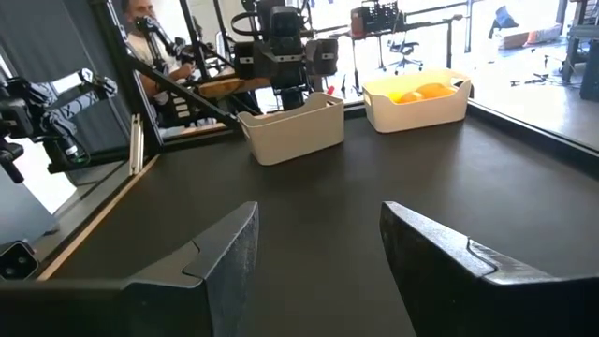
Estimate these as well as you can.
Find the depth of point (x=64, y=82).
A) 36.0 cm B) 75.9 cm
B)
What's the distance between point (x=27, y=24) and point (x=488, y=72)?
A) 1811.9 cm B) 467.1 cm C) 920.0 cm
B)
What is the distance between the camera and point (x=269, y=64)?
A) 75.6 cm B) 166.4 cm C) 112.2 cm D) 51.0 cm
D)
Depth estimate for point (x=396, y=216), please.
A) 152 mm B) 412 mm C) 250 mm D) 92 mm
D)
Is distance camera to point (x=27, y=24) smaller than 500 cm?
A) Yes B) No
A)
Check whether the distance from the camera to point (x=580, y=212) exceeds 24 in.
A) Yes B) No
B)
